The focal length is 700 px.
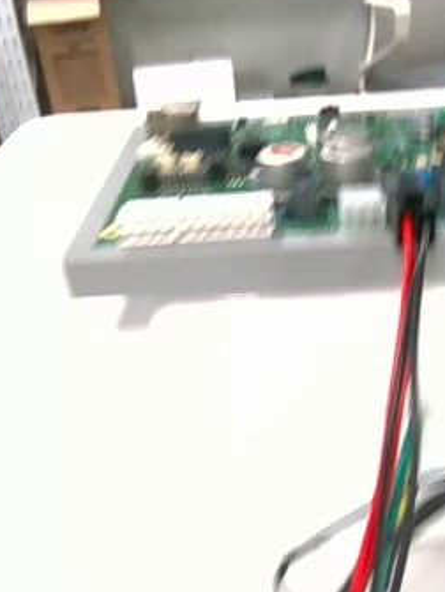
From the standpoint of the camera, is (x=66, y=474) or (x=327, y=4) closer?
(x=66, y=474)

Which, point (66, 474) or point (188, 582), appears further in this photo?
point (66, 474)

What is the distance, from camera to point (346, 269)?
22.1 cm

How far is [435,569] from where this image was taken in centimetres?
27.1

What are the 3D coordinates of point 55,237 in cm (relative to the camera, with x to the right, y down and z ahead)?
(-14.3, -5.0, 61.9)

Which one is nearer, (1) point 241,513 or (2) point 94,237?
(2) point 94,237

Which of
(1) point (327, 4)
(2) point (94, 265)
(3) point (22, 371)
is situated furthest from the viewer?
(1) point (327, 4)

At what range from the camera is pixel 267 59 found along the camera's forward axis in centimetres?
287.1

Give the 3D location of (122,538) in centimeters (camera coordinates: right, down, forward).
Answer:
(-4.4, 10.8, 30.6)

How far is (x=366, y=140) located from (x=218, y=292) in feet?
0.27

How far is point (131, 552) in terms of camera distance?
0.979ft

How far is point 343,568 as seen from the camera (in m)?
0.28

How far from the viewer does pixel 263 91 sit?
2.88 metres

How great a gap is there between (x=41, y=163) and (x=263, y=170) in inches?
24.17

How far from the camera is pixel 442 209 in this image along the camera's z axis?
9.04 inches

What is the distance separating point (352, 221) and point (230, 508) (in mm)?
156

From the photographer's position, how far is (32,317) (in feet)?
1.63

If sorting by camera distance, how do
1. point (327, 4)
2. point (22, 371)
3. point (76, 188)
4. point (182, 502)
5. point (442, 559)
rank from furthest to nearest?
point (327, 4)
point (76, 188)
point (22, 371)
point (182, 502)
point (442, 559)

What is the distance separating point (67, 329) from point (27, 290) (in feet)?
0.25

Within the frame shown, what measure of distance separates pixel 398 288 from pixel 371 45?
1976mm

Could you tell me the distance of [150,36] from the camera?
280.2cm

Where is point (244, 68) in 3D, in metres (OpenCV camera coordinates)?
(0.094, -0.925, 2.882)

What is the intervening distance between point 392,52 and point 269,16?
1002 mm
